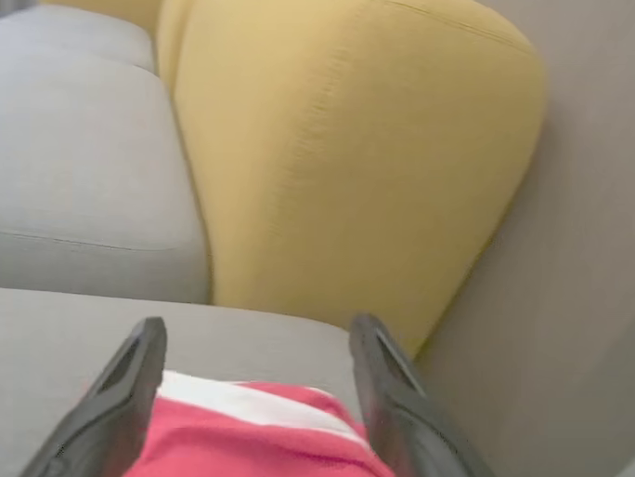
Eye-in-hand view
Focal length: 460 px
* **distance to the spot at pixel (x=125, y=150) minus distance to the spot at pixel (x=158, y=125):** -20 centimeters
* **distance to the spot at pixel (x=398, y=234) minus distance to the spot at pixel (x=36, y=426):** 33 centimeters
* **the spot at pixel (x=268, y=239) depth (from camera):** 55 centimeters
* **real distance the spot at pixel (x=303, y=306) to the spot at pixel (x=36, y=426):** 37 centimeters
